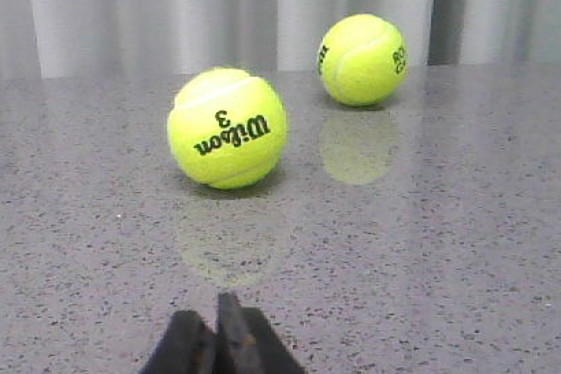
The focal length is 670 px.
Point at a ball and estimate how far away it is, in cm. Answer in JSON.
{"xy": [229, 121], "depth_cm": 35.2}
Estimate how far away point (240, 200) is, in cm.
37.3
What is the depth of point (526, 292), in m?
0.28
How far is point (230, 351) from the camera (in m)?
0.10
